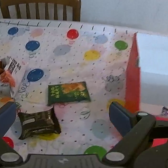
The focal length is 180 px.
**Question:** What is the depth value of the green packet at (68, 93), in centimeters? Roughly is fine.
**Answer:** 36 centimeters

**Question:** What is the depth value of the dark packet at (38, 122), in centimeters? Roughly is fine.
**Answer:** 30 centimeters

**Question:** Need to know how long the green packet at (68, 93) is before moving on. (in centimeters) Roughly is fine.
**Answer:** 8 centimeters

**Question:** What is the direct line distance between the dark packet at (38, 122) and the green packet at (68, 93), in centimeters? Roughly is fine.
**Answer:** 9 centimeters

